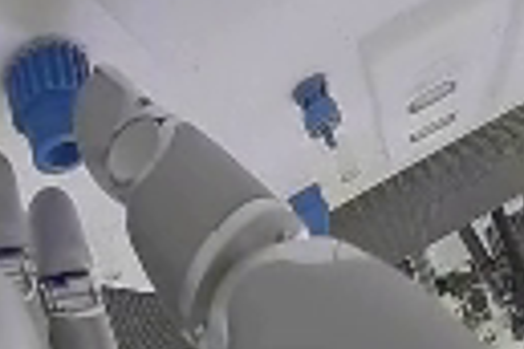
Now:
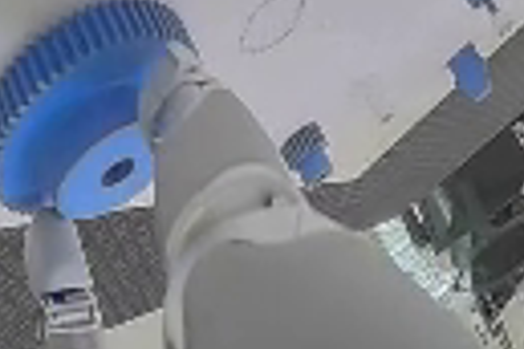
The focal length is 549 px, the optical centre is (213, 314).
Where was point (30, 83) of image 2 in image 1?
out of view
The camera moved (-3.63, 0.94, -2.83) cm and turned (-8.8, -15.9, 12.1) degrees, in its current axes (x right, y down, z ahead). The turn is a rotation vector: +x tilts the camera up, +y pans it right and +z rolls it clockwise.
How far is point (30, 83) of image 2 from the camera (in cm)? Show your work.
In image 1: out of view, so can't triangulate
Depth by eye ≈ 10.5 cm
